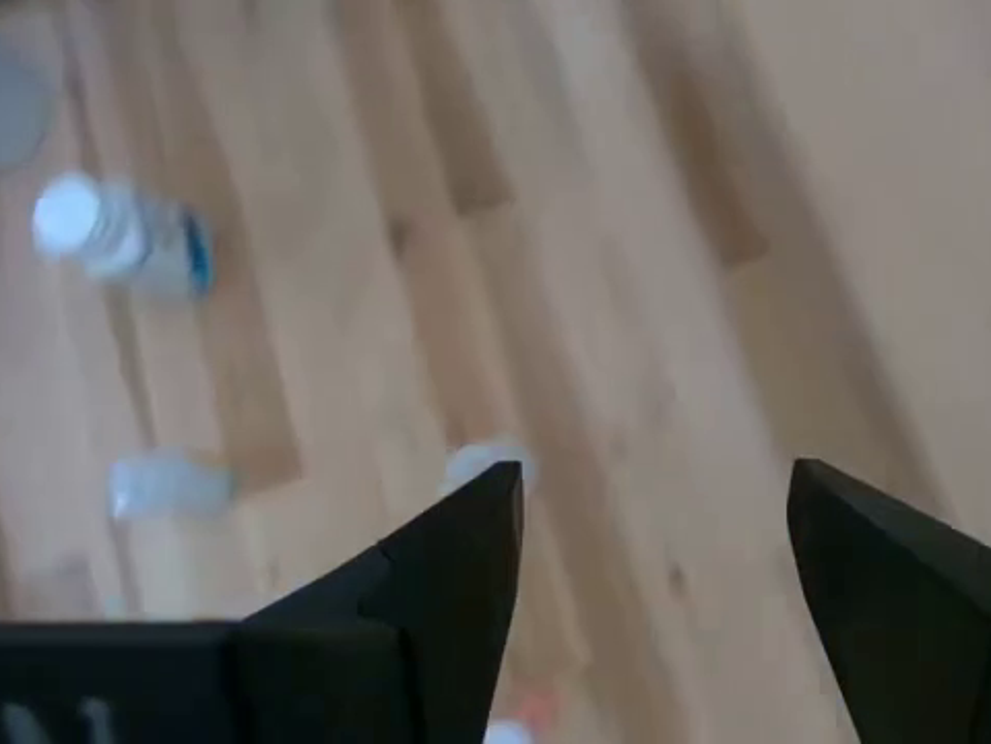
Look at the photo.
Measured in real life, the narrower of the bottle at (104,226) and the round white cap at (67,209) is the round white cap.
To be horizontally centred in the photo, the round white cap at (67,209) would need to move right.
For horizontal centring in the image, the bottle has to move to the right.
